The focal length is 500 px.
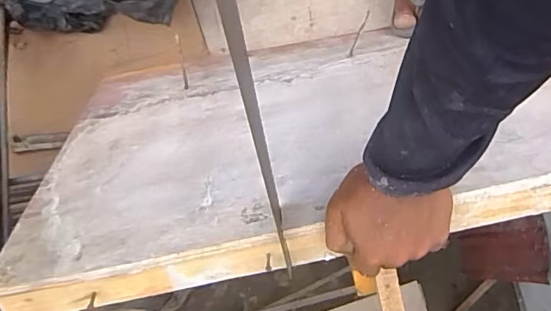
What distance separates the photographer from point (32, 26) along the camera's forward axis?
0.858 metres

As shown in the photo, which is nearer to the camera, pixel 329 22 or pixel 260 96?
pixel 260 96

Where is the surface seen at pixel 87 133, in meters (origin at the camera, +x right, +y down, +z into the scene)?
(-0.233, -0.026, 0.690)

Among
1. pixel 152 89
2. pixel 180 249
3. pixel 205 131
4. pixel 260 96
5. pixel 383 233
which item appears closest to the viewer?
pixel 383 233

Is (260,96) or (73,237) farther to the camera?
(260,96)

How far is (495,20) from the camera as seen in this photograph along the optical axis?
8.57 inches

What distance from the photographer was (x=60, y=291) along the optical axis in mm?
482

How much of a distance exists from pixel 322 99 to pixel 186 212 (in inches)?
9.26

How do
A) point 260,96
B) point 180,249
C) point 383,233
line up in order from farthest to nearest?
point 260,96 > point 180,249 > point 383,233

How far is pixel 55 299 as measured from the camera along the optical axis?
0.486 metres

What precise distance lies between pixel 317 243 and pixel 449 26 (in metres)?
0.264

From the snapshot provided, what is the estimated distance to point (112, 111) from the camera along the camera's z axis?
2.387ft

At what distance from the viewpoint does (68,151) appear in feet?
2.165

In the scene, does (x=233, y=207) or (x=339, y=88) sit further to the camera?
(x=339, y=88)

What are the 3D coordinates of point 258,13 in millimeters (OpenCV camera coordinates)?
(-21, -238, 862)

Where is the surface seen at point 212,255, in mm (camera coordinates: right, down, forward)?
(-53, 91, 463)

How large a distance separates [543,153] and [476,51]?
0.272 meters

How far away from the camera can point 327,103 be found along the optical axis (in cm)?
62.3

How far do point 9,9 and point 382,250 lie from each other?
714 millimetres

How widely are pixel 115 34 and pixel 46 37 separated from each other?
12.3 cm

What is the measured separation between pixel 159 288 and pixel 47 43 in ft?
1.922

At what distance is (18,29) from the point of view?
2.985ft

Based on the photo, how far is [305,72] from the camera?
0.705 meters
